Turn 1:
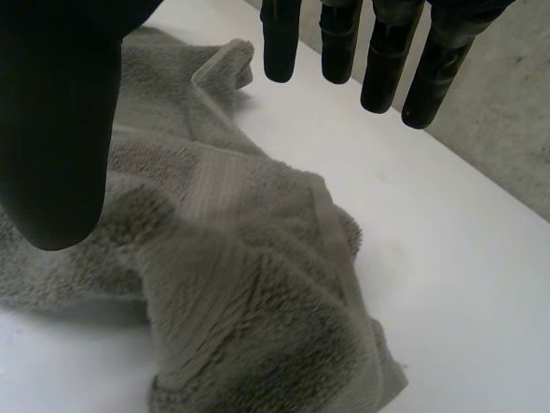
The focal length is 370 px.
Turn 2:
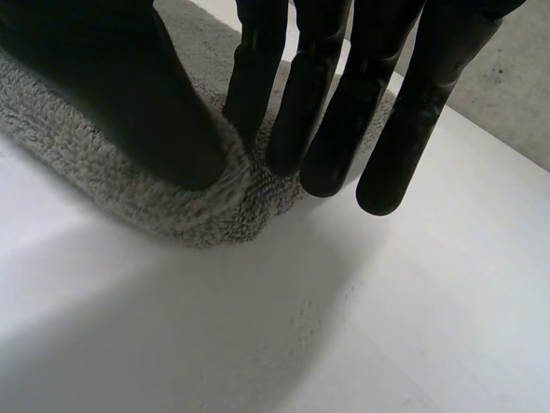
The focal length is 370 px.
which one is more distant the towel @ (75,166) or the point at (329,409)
towel @ (75,166)
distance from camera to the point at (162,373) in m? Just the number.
0.103
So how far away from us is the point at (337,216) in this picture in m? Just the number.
0.186
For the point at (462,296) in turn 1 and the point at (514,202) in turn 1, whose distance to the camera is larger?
point at (514,202) in turn 1
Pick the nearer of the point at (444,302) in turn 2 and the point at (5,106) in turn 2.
point at (5,106) in turn 2
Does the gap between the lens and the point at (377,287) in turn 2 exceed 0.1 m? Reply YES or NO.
YES.
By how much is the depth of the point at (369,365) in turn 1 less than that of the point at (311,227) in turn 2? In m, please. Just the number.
0.040
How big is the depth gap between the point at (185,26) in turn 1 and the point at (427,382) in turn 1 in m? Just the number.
0.328
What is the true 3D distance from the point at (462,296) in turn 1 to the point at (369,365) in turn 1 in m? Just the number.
0.218
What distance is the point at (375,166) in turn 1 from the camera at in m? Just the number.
0.431
